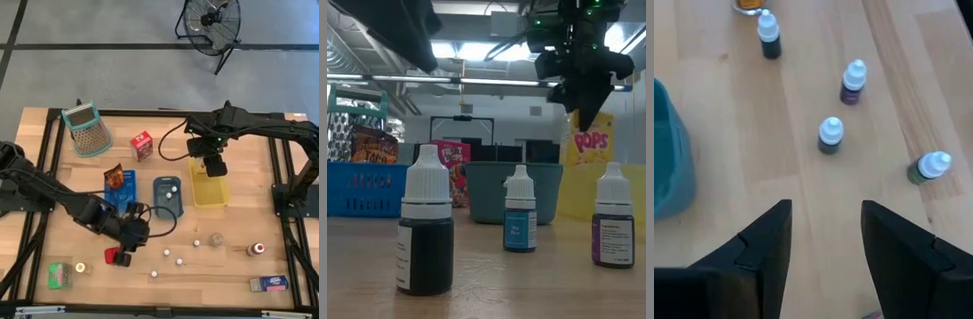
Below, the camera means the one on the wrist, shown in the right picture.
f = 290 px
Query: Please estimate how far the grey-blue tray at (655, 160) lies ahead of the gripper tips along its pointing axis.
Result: 134 mm
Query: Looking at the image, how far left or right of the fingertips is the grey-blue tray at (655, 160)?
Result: 134 mm left
